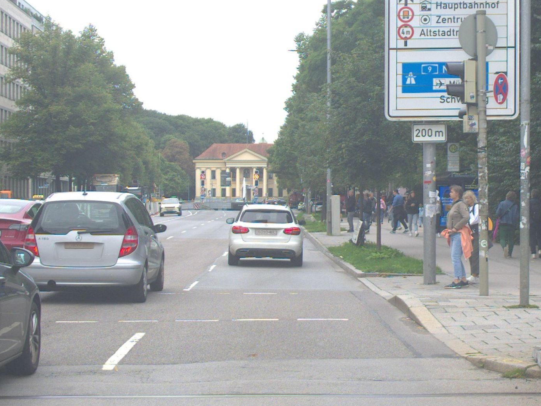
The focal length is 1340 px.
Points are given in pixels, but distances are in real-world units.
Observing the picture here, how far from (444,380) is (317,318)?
5.51 metres

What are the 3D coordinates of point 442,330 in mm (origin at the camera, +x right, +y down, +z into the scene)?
(1871, 1374, 14548)

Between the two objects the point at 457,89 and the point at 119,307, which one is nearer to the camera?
the point at 119,307

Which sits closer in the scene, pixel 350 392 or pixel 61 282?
pixel 350 392

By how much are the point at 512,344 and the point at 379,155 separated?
70.6ft

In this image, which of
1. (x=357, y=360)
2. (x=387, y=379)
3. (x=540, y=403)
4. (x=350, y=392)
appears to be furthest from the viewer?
(x=357, y=360)

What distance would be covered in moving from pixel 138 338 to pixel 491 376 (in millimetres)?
4157

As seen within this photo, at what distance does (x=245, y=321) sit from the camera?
51.5 ft

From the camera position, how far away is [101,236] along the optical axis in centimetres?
1799

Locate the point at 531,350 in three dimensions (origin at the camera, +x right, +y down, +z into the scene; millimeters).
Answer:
(2438, 1367, 12495)

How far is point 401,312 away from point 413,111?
22.8 feet

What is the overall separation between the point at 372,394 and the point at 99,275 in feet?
27.7

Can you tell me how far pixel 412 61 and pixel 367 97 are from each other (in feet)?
36.7

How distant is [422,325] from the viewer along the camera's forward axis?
15.4m

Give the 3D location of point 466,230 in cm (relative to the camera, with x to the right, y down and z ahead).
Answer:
(331, 47, 2266)

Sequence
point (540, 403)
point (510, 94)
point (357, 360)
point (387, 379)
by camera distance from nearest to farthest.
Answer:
1. point (540, 403)
2. point (387, 379)
3. point (357, 360)
4. point (510, 94)

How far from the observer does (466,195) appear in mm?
22782

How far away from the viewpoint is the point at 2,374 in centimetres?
1051

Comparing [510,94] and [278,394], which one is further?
[510,94]

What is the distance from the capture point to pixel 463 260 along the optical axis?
22.9 m

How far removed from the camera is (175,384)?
10734mm

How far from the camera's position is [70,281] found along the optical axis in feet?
58.8

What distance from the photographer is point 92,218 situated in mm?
18080
